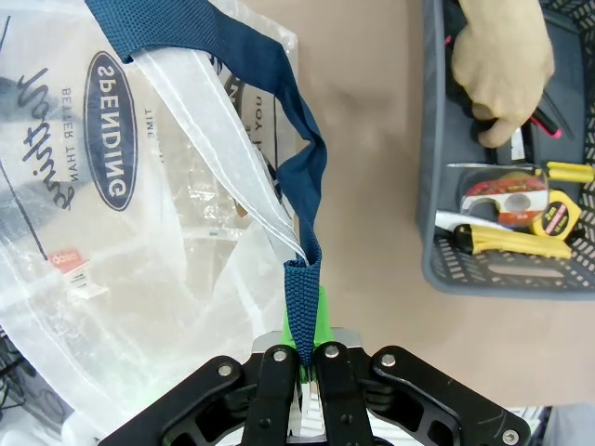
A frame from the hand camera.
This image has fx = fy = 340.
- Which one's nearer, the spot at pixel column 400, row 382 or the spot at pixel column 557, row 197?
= spot at pixel column 400, row 382
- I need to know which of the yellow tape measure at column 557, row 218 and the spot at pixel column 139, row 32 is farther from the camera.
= yellow tape measure at column 557, row 218
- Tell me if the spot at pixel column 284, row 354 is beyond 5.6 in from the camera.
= no
